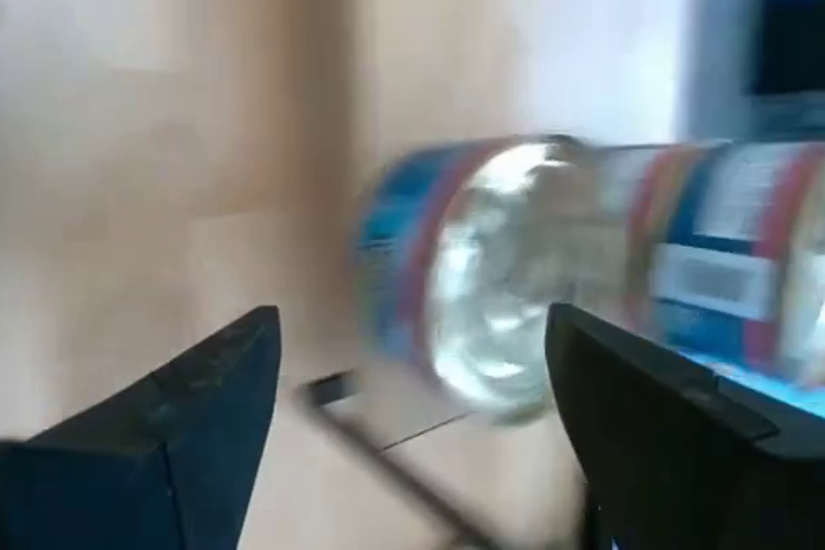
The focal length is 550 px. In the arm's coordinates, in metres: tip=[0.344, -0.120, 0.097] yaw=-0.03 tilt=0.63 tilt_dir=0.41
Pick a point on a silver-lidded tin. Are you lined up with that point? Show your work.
Silver-lidded tin: at (463, 245)
Spot straight below the gripper: (223, 275)
Offset right in the image ≈ 0.049 m
Offset up in the image ≈ 0.013 m
Image right, in the arm's axes = (cos(yaw), sin(yaw)) = (cos(-0.03), sin(-0.03)) = (1.000, -0.030)
Image up, in the arm's axes = (-sin(yaw), cos(yaw)) = (0.030, 1.000)
Move = offset right · image right + offset up · image up = 0.049 · (1.000, -0.030) + 0.013 · (0.030, 1.000) = (0.049, 0.012) m
New position = tip + move = (0.344, -0.120) + (0.049, 0.012) = (0.393, -0.108) m
Length of the move = √(0.049² + 0.012²) = 0.050 m
Lined up (within 0.02 m)? 0.050 ≥ 0.02, so no
